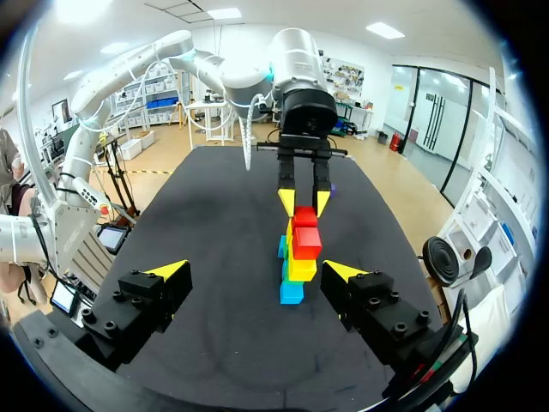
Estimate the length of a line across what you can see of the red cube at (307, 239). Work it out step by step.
Physical span ≈ 3.9 cm
Endpoints: (307, 227), (307, 259)
Apparent span = 259 − 227 = 32 px
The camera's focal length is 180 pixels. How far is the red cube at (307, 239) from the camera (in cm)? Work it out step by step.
Distance = focal length × physical span / apparent span = 180 × 3.9 / 32 = 21.9 cm
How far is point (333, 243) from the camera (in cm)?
35.2
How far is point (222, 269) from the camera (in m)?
0.294
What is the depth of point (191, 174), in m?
0.531
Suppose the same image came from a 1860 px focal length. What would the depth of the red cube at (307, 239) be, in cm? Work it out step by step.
Distance = focal length × physical span / apparent span = 1860 × 3.9 / 32 = 226.7 cm
